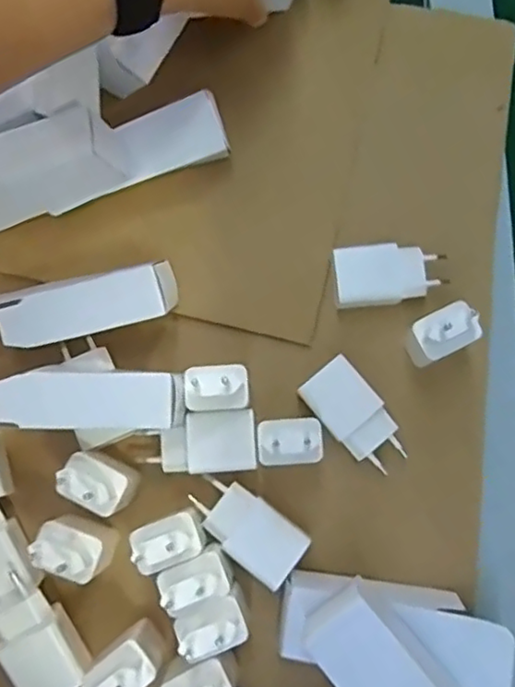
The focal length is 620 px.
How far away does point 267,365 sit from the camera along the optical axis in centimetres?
44.0

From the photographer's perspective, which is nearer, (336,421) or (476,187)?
(336,421)

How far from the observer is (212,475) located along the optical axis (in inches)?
16.21

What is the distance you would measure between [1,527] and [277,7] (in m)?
0.408

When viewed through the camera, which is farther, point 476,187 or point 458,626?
point 476,187

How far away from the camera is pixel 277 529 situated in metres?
0.400

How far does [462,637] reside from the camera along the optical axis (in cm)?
37.3

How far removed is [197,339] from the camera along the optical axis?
44.2 cm

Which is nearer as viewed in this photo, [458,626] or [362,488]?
[458,626]

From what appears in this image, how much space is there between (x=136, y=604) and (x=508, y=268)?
347mm

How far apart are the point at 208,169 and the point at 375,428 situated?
219 mm

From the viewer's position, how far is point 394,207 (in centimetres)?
46.2

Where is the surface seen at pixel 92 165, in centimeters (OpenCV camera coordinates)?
(-10.6, -11.5, 40.2)

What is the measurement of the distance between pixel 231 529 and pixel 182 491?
0.148 ft

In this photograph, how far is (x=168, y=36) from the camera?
0.435 m

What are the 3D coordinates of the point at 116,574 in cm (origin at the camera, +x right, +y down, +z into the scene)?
(-9.2, 15.1, 41.9)

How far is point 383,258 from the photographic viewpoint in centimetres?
42.1

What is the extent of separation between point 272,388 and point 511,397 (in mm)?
167

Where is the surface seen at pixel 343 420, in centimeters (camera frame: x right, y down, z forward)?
(5.6, 5.0, 40.4)

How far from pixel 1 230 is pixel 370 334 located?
27.1cm

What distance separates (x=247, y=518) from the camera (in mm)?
403
